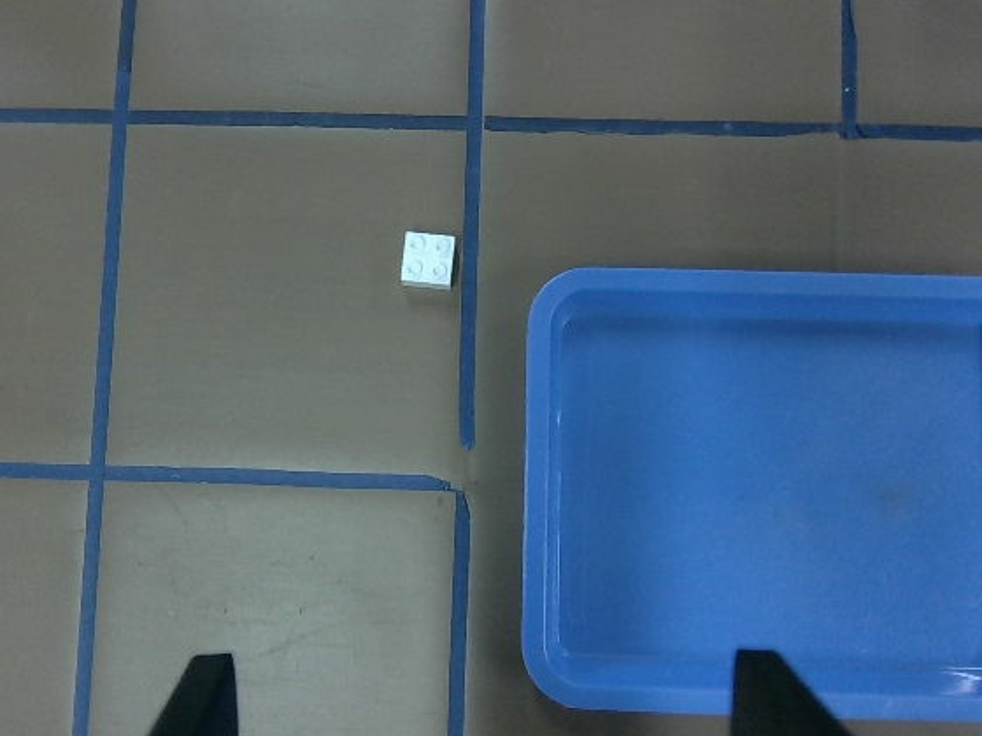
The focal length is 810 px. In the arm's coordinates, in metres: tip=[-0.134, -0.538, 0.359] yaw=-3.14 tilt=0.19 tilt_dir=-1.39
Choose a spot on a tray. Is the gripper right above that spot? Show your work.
Tray: at (754, 444)
Where the gripper would land: (465, 504)
Offset right in the image ~ 0.186 m
Offset up in the image ~ 0.038 m
Image right, in the arm's axes = (cos(yaw), sin(yaw)) = (cos(-3.14), sin(-3.14)) = (-1.000, -0.002)
Image up, in the arm's axes = (-sin(yaw), cos(yaw)) = (0.002, -1.000)
Move = offset right * image right + offset up * image up = 0.186 * (-1.000, -0.002) + 0.038 * (0.002, -1.000) = (-0.186, -0.038) m
New position = tip + move = (-0.134, -0.538) + (-0.186, -0.038) = (-0.320, -0.576) m
Length of the move = sqrt((-0.186)**2 + (-0.038)**2) = 0.190 m
Lined up (within 0.02 m)? 0.190 >= 0.02, so no
